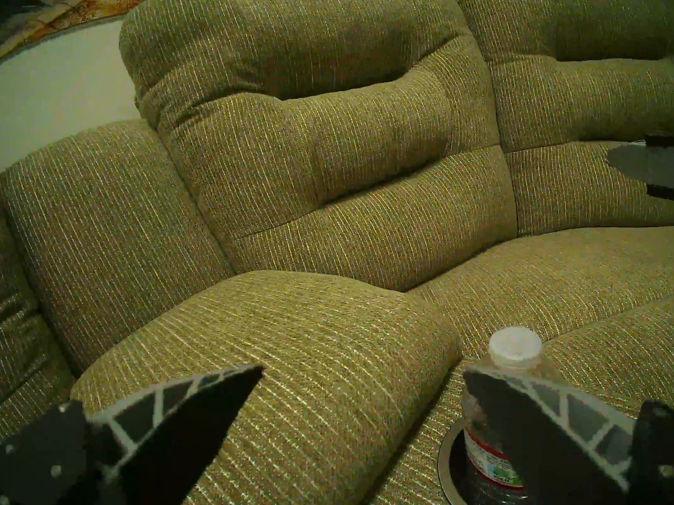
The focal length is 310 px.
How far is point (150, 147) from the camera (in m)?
0.48
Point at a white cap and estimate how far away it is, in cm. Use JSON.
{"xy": [514, 347], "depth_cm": 15.5}
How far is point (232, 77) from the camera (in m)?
0.45
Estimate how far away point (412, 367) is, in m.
0.24
